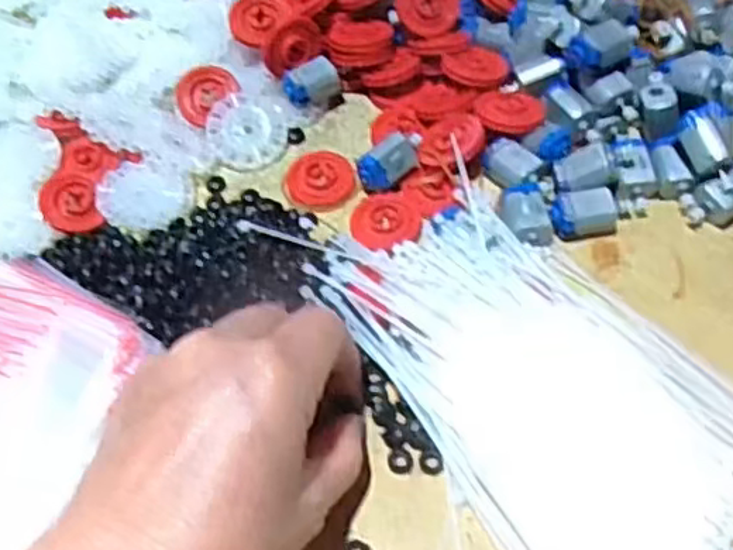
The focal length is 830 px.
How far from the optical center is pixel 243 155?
1.342 ft

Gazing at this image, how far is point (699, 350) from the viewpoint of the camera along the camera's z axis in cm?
34.5

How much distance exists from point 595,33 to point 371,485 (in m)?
0.230

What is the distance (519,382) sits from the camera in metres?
0.329

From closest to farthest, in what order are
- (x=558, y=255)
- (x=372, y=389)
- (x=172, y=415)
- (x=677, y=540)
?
(x=172, y=415) → (x=677, y=540) → (x=372, y=389) → (x=558, y=255)

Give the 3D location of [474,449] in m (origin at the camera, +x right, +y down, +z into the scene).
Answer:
(0.040, 0.065, 0.313)

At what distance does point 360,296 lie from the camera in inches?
13.56

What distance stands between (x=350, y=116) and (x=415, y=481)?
0.649 ft

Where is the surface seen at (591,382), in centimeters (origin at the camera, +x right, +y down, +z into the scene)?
(8.9, 4.3, 33.2)

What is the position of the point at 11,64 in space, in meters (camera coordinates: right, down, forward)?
(-0.184, -0.109, 0.422)

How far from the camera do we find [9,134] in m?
0.405

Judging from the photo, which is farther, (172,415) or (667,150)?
(667,150)

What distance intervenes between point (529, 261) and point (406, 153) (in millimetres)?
78

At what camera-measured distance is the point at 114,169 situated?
0.394 meters

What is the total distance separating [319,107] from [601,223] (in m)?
0.151

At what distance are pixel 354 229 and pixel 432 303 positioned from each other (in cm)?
6.2

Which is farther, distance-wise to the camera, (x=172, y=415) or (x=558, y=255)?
(x=558, y=255)

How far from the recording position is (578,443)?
1.037ft

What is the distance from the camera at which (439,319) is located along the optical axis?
337 millimetres

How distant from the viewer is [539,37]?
0.410 metres

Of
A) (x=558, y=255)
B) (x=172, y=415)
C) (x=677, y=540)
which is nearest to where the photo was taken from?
(x=172, y=415)

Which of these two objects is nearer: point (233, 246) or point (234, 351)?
point (234, 351)

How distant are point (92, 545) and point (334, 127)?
25.4 centimetres
